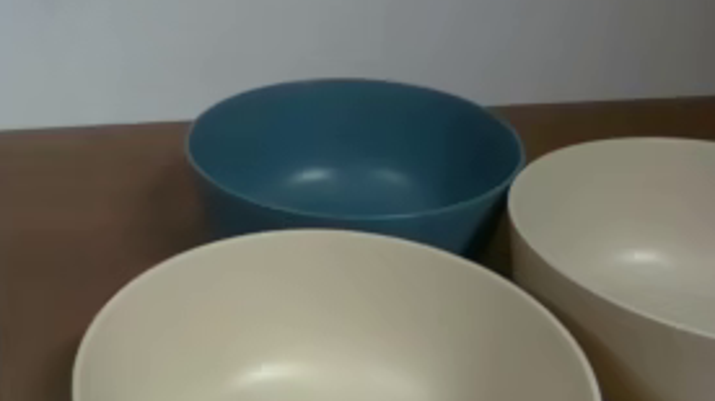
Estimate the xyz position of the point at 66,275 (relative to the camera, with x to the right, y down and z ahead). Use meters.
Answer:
(-0.157, 0.041, 0.435)

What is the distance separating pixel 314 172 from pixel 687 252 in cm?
20.1

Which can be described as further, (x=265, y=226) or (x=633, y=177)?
(x=633, y=177)

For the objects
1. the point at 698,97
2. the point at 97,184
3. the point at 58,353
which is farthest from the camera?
the point at 698,97

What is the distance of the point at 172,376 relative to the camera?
0.327 m

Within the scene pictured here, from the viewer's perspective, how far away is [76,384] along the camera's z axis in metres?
0.260

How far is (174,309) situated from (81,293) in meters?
0.115

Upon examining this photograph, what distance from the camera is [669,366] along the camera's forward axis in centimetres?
32.8

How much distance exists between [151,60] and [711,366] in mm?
420

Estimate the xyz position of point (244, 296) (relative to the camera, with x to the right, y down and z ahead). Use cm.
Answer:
(-4.8, 4.0, 35.0)

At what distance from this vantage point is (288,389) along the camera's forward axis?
13.94 inches

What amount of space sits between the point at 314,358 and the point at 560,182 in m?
0.155

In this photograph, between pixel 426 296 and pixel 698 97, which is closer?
pixel 426 296

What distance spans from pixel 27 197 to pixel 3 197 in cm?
1.5

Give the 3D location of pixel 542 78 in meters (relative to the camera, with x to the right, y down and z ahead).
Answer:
(0.134, -0.092, 0.681)

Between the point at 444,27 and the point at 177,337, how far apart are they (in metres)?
0.383

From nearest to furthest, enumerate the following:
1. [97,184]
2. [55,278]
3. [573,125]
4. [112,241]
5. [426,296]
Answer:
[426,296]
[55,278]
[112,241]
[97,184]
[573,125]

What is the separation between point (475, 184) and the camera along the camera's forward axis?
477 millimetres

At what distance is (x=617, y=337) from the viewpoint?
0.334 meters

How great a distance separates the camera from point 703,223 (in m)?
0.458

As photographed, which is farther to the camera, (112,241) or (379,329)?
(112,241)

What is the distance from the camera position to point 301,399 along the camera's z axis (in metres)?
0.353

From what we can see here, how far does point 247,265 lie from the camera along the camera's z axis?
13.75 inches
